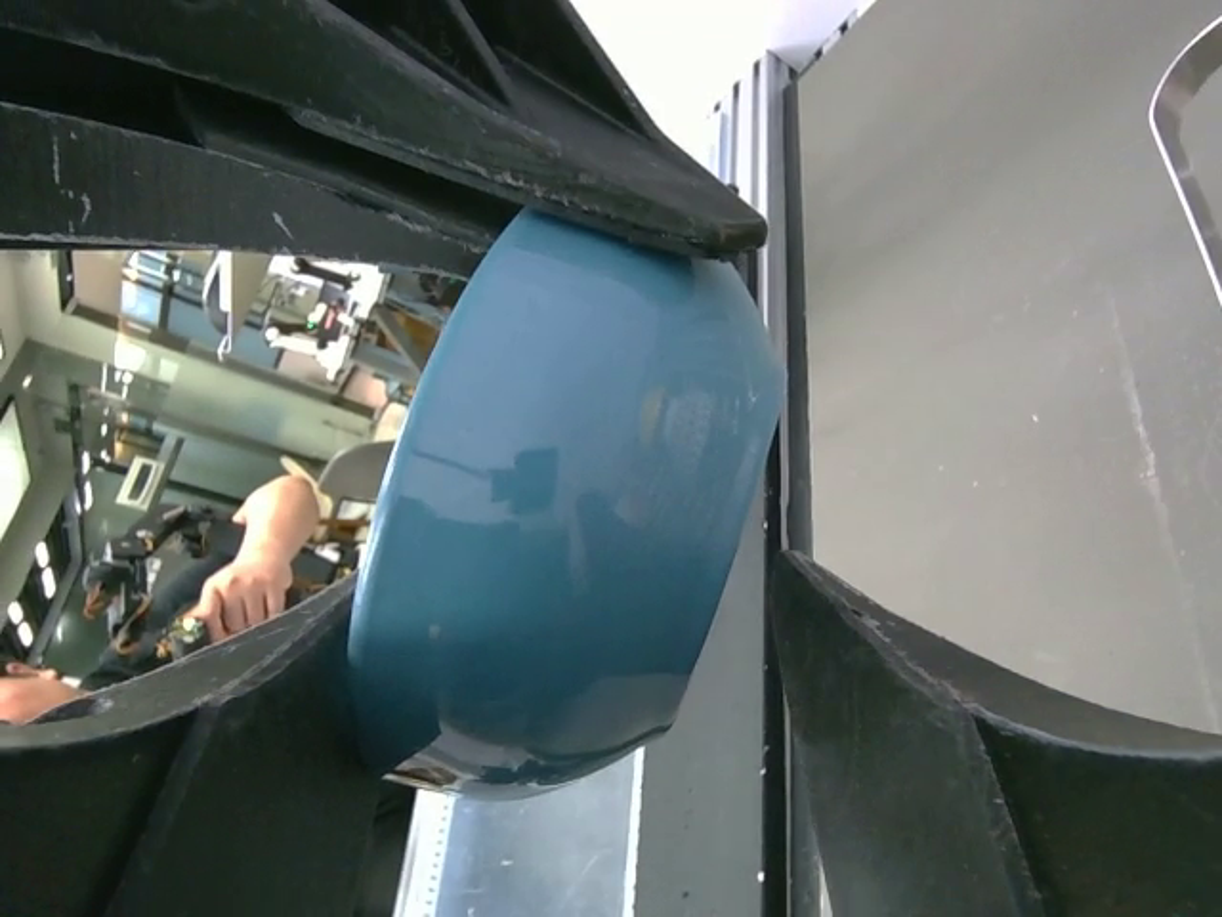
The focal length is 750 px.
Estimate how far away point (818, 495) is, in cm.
45.5
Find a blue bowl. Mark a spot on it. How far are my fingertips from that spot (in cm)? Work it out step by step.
Where the fingertips would meet: at (592, 566), depth ~ 14.9 cm
Blue bowl: at (575, 472), depth ~ 9.5 cm
Forward = object depth - fingertip depth = 9.5 - 14.9 = -5.4 cm
Right of the fingertips ~ -0.1 cm
Down from the fingertips ~ -1.9 cm
Distance = sqrt(forward**2 + right**2 + down**2) = sqrt((-5.4)**2 + (-0.1)**2 + (-1.9)**2) = 5.7 cm
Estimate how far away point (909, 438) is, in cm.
40.5
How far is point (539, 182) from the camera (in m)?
0.101
